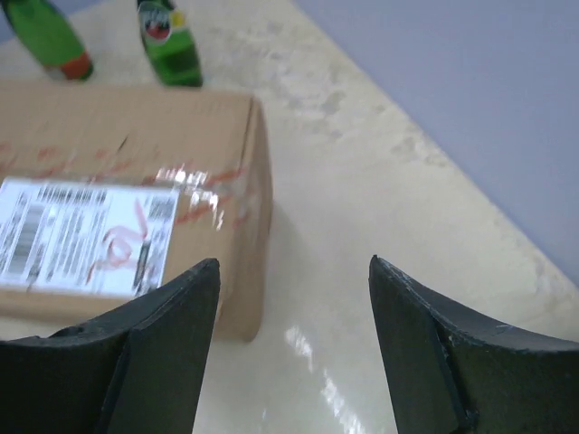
In the picture, is moving to the white label at (75,237) from the centre a move towards or away from the left edge?
towards
To bring the white label at (75,237) within the gripper's grasp, should the gripper travel toward the camera image's left side?
yes
